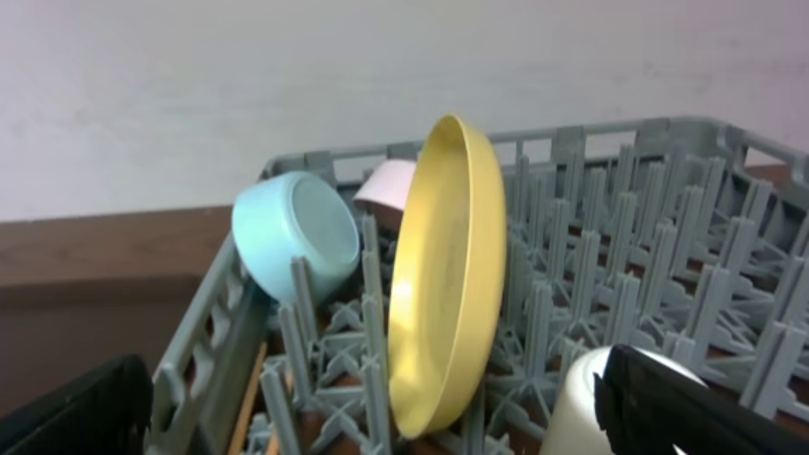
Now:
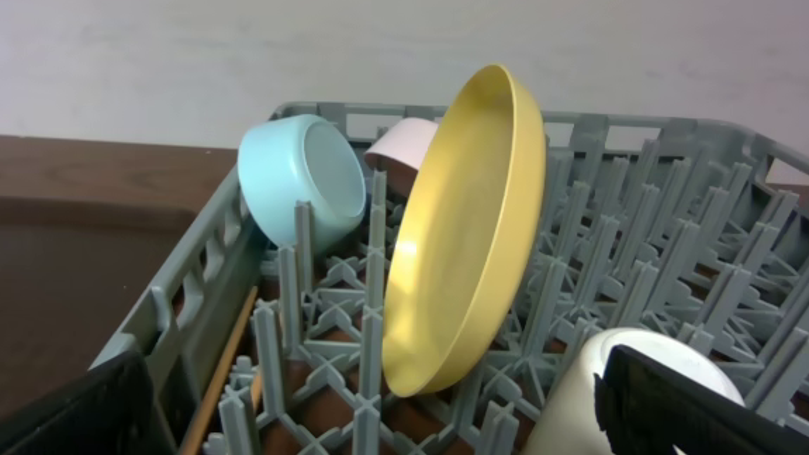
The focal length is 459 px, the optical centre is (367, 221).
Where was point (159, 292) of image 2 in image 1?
[170, 368]
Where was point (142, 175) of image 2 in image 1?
[147, 243]
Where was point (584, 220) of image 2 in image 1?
[573, 231]
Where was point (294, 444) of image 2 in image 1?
out of view
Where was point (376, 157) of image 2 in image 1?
[363, 202]
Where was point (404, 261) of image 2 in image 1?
[401, 300]
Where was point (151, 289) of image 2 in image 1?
[162, 367]
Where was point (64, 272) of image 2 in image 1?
[82, 352]
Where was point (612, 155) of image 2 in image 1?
[591, 165]
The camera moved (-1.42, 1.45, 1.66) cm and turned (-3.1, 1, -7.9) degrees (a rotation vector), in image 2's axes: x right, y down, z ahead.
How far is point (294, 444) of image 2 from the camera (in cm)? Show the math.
Same point in image 1: out of view, so can't triangulate
Depth: about 25.5 cm
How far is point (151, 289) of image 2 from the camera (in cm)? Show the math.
Same point in image 1: (162, 367)
Lens distortion: small
Without the rotation = (162, 367) rotated by (3.1, -1, 7.9) degrees = (139, 312)
Parallax in y = 312 - 289 = 23 px
Pixels from centre = 312 - 221 = 91 px
Depth = (focal length * move down - pixels from centre * move ahead) / parallax = (459 * 1.45 - 91 * 1.66) / 23 = (665.55 - 151.06) / 23 = 514.49 / 23 = 22.4 cm
